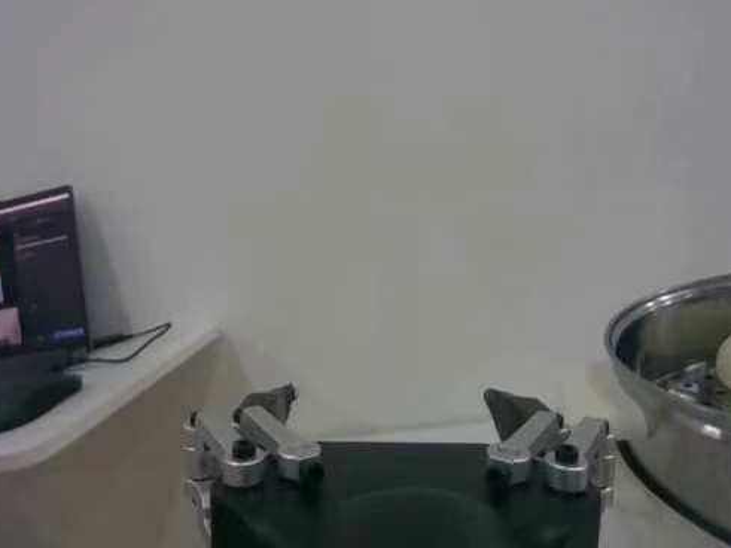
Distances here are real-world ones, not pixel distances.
Euclidean distance pixel (570, 24) to pixel (76, 472) - 1.055 m
Euclidean pixel (110, 511)–pixel (253, 368) - 0.408 m
distance between pixel (420, 140) and pixel (369, 88) - 0.099 m
sensor-to-pixel (76, 472) distance - 0.874 m
pixel (570, 24) range from camera - 0.602 m
farther object (pixel (110, 511) | pixel (369, 88)) - Pixel (110, 511)
